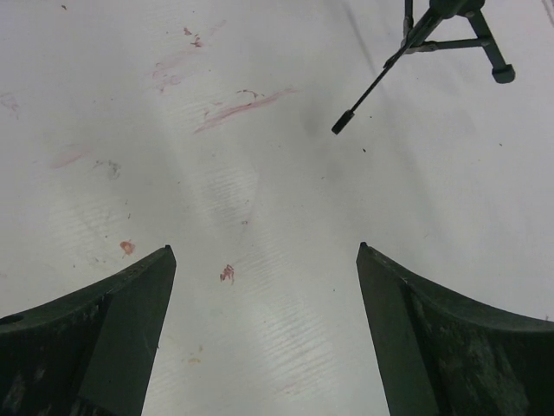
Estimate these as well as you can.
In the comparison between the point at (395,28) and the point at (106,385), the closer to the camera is the point at (106,385).
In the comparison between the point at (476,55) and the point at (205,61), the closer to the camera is the point at (205,61).
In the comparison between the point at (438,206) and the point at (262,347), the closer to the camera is the point at (262,347).
